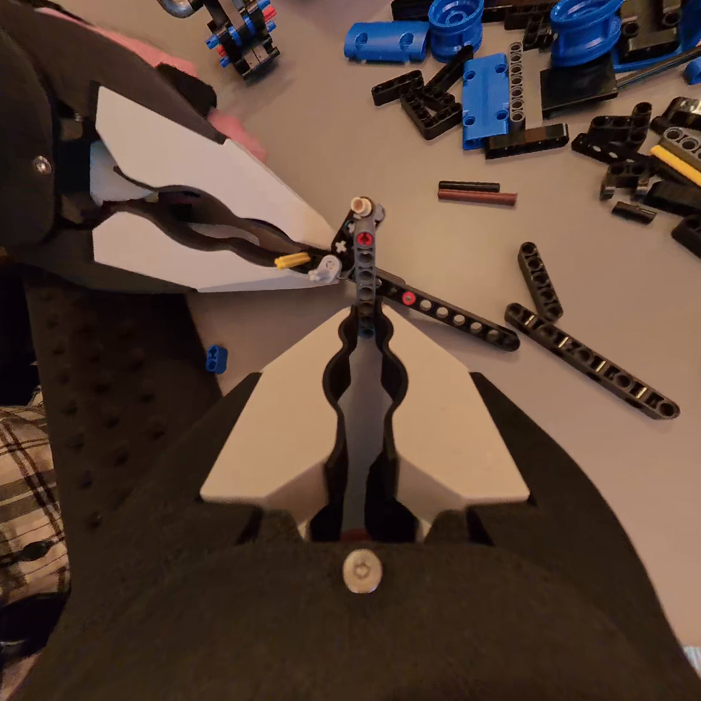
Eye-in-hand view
The range from the camera to the spot at (x=256, y=444) is 8 cm.
The real-world distance between the spot at (x=145, y=40) and the spot at (x=439, y=506) is approximately 46 cm.
The z-distance from the camera to the spot at (x=147, y=207) is 14 cm.
The z-distance from the camera to the spot at (x=439, y=506) is 7 cm.
Between the spot at (x=145, y=40) and the spot at (x=227, y=17), the greater distance from the camera belongs to the spot at (x=145, y=40).
Ranking the spot at (x=621, y=367) and the spot at (x=123, y=310) by depth, the farther comes out as the spot at (x=123, y=310).
Between the spot at (x=227, y=17) and the spot at (x=123, y=310), the distance is 21 cm.
